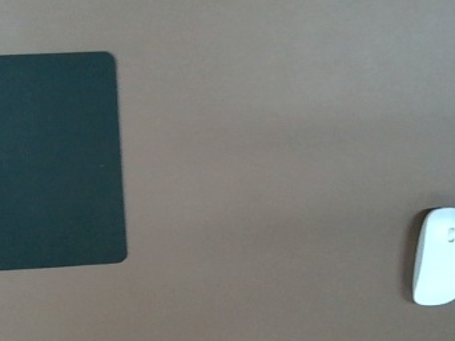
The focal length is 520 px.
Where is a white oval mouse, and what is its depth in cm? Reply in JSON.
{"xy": [445, 248], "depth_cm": 55.0}
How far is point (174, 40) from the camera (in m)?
0.488
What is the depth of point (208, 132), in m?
0.514
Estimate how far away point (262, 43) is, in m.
0.496
